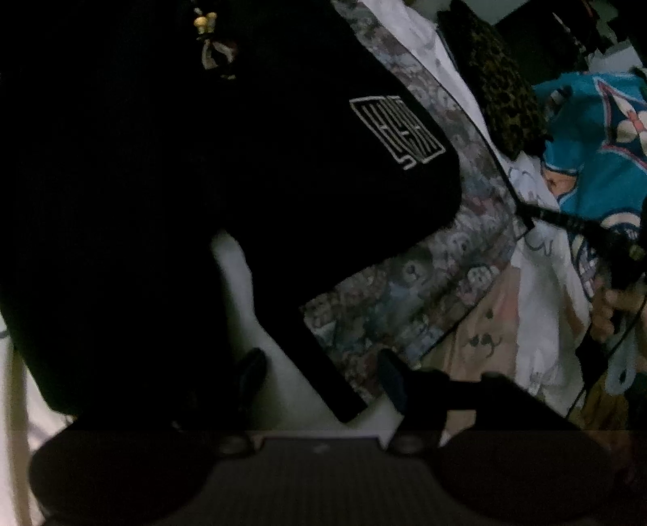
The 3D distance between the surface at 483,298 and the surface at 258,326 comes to 205 millimetres.
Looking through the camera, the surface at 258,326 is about 153 millimetres away.
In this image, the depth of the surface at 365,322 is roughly 181 millimetres.
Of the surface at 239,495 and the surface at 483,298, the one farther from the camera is the surface at 483,298.
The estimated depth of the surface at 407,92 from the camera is 253 millimetres.
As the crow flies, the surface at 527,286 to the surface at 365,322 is 244 millimetres.
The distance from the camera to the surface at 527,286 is 292 millimetres.
